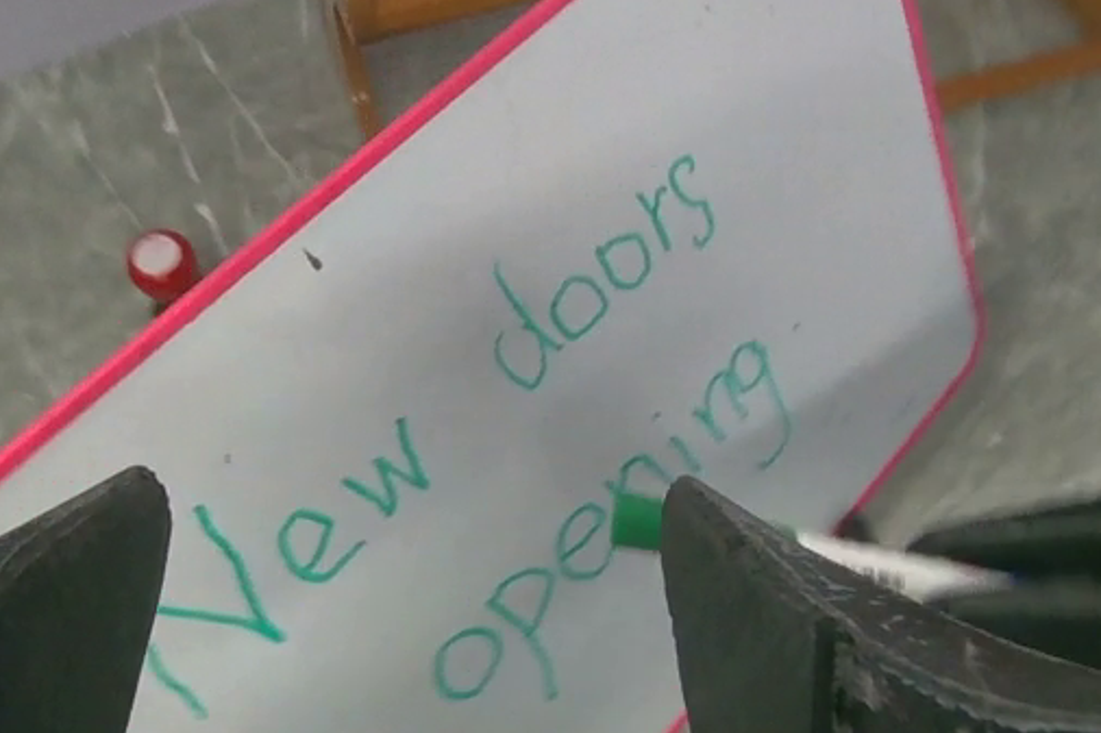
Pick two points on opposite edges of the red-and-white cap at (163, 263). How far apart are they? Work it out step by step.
Real size ≈ 3.6 cm
Endpoints: (135, 286), (190, 243)
Apparent size = √((190 - 135)² + (286 - 243)²) = 70 px
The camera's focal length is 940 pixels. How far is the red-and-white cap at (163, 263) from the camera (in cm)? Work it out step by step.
Depth = focal length · real size / apparent size = 940 · 3.6 / 70 = 48.3 cm
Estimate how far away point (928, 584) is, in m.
0.20
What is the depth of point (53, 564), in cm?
10.6
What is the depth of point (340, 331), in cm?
28.1
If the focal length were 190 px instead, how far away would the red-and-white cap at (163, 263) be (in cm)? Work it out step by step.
Depth = focal length · real size / apparent size = 190 · 3.6 / 70 = 9.8 cm
